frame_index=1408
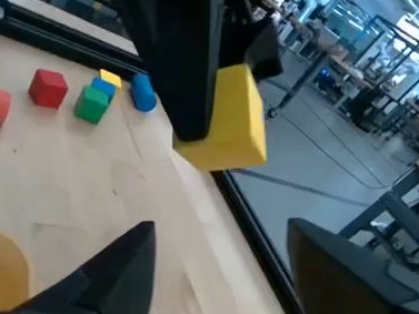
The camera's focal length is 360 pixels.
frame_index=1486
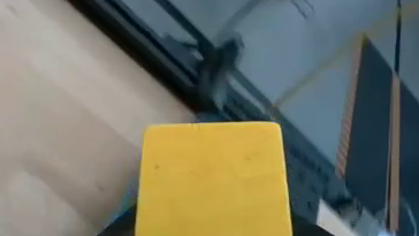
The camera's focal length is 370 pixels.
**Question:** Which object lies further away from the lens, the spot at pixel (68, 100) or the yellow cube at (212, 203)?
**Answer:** The spot at pixel (68, 100)

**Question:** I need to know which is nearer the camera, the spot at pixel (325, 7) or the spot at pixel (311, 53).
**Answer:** The spot at pixel (311, 53)

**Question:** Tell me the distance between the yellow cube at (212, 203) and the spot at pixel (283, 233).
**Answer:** 16mm

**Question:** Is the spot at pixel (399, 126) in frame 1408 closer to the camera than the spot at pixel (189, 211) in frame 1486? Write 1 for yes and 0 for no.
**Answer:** 0

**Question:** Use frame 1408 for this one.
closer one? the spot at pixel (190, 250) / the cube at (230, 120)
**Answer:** The cube at (230, 120)

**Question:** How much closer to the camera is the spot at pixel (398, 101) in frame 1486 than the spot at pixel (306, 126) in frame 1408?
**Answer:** 1325mm

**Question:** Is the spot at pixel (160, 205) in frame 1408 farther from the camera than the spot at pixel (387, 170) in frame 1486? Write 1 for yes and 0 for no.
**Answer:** 0

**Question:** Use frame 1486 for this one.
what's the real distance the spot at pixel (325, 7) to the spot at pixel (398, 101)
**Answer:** 984mm

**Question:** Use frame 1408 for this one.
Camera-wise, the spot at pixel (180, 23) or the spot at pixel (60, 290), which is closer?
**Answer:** The spot at pixel (60, 290)

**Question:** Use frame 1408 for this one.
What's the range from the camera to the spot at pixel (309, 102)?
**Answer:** 5122mm

